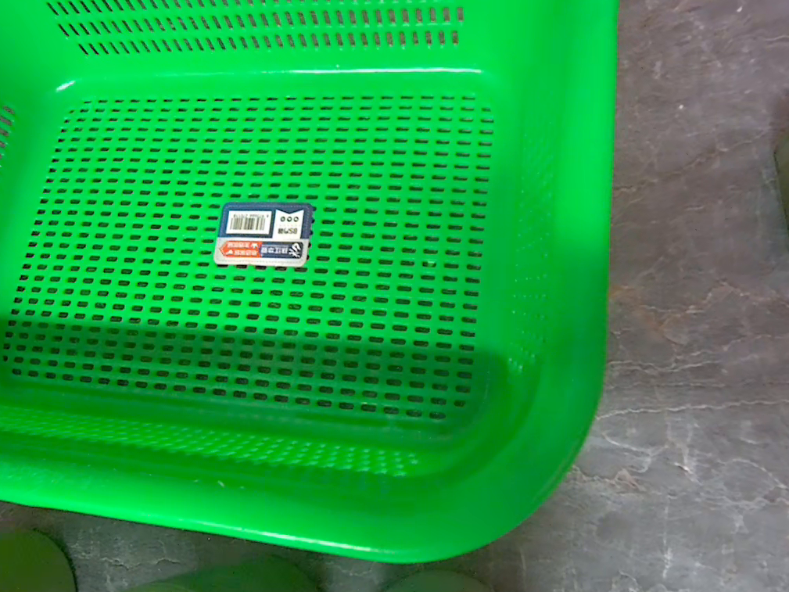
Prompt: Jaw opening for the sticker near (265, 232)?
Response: 3.4 cm

